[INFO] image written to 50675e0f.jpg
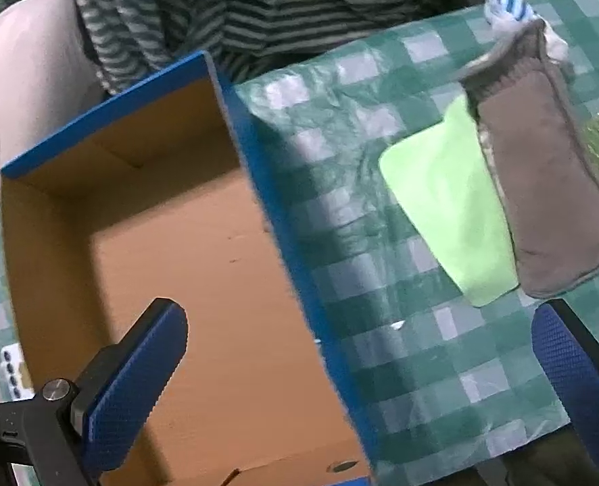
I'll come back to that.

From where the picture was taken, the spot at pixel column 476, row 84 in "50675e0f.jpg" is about 25 centimetres away.
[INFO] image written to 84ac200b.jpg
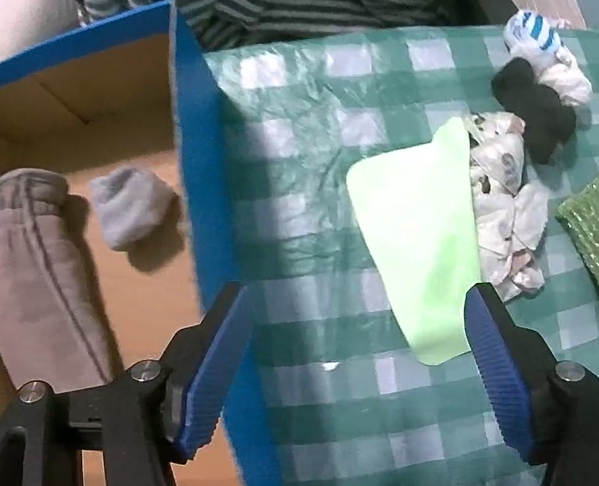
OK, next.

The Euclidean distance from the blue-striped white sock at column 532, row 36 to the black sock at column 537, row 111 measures 6 centimetres.
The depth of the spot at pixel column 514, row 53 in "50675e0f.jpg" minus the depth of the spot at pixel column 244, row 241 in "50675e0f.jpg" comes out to -12 centimetres.
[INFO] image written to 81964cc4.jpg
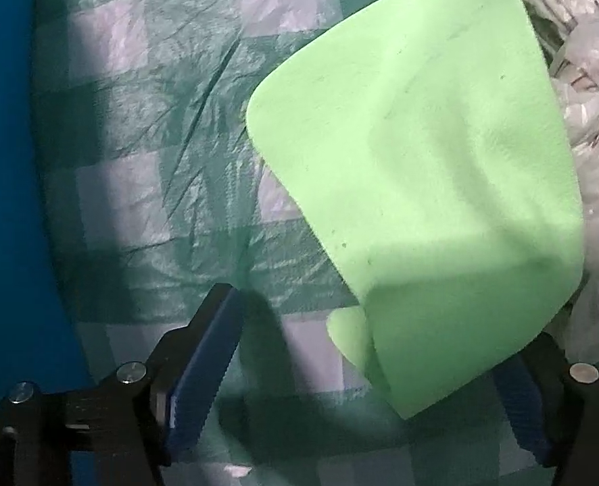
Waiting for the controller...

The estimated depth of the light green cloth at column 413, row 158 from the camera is 9 centimetres.
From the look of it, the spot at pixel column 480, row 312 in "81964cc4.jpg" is 9 centimetres from the camera.
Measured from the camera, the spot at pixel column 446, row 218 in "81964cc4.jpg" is 9 centimetres away.
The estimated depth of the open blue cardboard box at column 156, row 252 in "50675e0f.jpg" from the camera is 37 centimetres.
